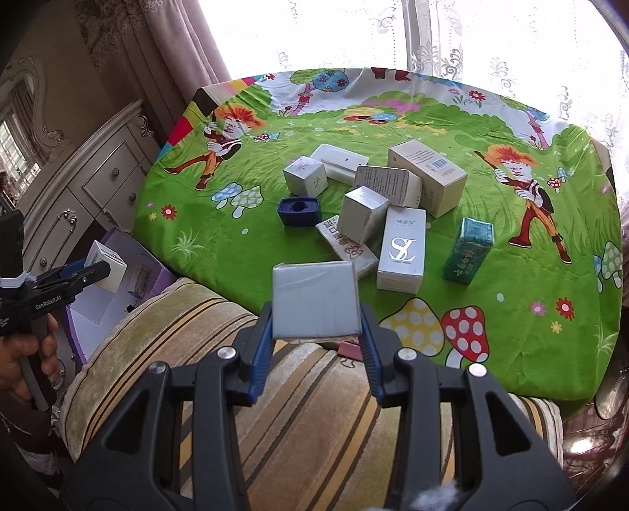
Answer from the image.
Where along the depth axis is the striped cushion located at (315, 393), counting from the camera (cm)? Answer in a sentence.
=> Looking through the camera, the striped cushion located at (315, 393) is about 13.8 centimetres away.
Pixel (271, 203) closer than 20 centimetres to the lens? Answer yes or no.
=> No
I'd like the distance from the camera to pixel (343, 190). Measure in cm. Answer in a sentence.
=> The camera is separated from pixel (343, 190) by 32.4 centimetres.
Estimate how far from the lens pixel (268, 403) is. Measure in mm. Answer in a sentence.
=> The distance from the camera to pixel (268, 403) is 130 millimetres.
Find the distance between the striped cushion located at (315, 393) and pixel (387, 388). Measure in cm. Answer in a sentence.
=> The vector from the striped cushion located at (315, 393) to pixel (387, 388) has a length of 9.4 centimetres.
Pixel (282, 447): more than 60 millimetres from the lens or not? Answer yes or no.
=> Yes
